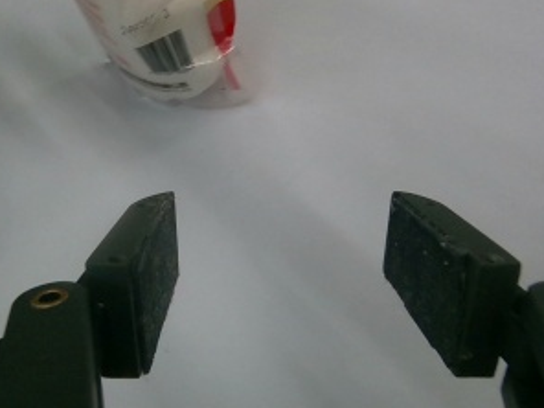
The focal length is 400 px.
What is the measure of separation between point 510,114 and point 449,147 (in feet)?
0.125

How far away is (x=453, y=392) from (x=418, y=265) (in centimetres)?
8.8

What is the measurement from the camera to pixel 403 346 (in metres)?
0.158

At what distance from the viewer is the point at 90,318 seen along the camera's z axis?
61mm

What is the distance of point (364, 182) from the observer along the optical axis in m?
0.199

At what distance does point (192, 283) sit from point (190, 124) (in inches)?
3.96

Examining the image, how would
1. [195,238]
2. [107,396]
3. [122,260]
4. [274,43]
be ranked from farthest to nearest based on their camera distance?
1. [274,43]
2. [195,238]
3. [107,396]
4. [122,260]

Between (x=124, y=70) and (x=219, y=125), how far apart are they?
0.067 meters

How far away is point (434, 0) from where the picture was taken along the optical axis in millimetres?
266

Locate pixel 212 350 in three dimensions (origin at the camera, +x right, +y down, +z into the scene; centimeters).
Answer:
(-2.5, 6.1, 16.6)

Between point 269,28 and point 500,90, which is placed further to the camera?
point 269,28

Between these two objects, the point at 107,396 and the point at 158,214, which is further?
the point at 107,396

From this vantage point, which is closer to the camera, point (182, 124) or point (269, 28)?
point (182, 124)

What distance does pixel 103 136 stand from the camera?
0.787ft

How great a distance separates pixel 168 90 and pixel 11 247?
0.393 ft

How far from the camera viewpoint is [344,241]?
184 millimetres

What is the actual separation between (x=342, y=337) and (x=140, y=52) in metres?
0.162

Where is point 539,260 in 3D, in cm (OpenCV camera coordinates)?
(10.9, 2.3, 16.8)

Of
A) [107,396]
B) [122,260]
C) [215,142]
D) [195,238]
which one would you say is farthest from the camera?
[215,142]

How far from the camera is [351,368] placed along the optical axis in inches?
6.14

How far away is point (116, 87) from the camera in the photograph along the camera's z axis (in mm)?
263

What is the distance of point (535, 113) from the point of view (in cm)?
20.8

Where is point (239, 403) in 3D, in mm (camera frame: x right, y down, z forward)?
(-13, 77, 154)
